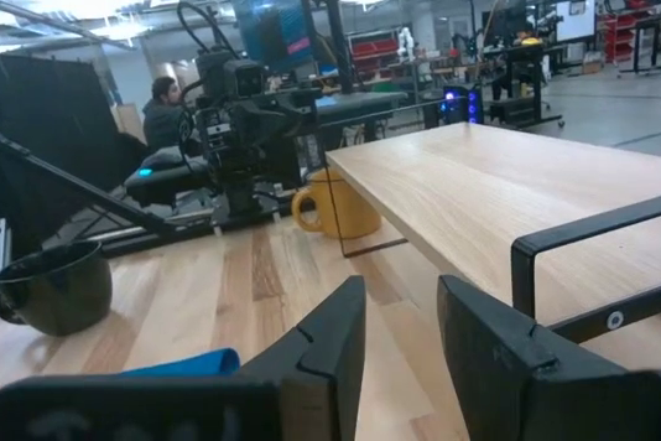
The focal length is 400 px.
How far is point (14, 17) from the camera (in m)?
3.650
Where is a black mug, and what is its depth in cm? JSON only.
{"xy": [52, 297], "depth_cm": 44.8}
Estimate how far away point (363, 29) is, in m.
4.630
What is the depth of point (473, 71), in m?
4.590
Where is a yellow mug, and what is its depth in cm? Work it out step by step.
Pixel: (357, 216)
Edge pixels: (307, 188), (358, 237)
Size in the image = √((358 - 307)² + (237 - 188)²) = 71 px
Actual size ≈ 10.4 cm
Depth = focal length · actual size / size in the image = 400 · 10.4 / 71 = 58.6 cm
